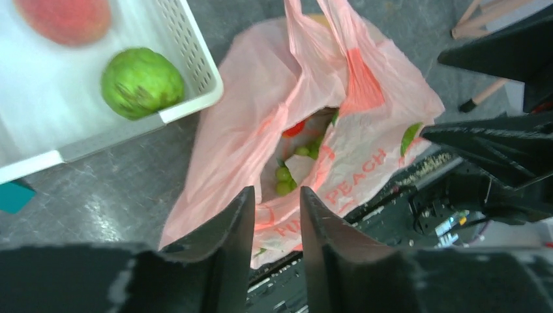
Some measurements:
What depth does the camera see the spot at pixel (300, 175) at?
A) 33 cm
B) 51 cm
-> A
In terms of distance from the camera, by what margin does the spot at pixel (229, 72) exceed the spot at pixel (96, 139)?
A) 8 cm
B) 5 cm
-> B
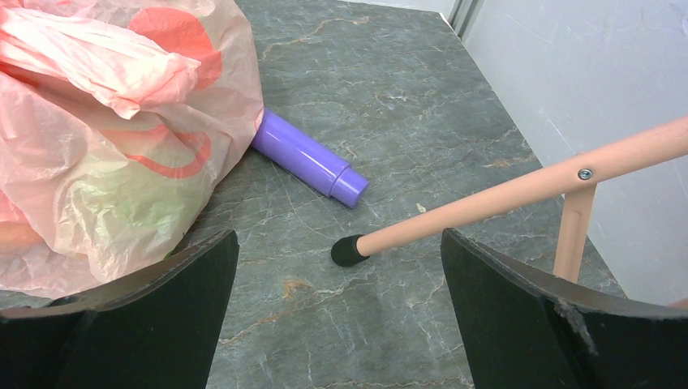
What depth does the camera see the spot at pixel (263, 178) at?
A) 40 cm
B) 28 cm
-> B
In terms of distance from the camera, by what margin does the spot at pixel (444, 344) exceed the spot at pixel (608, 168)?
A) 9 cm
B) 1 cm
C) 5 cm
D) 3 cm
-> A
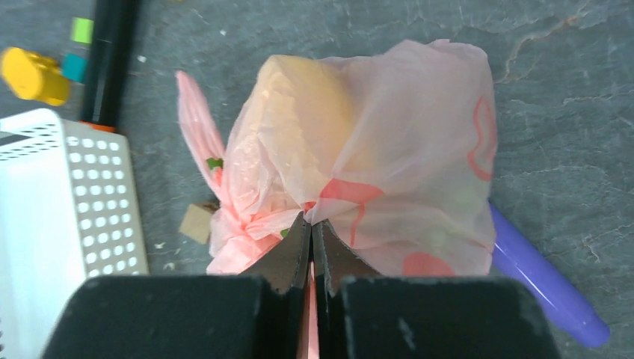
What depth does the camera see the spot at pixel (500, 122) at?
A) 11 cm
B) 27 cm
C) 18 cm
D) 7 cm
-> B
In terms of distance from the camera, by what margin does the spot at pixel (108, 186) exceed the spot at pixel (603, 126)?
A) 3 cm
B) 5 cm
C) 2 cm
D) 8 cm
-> B
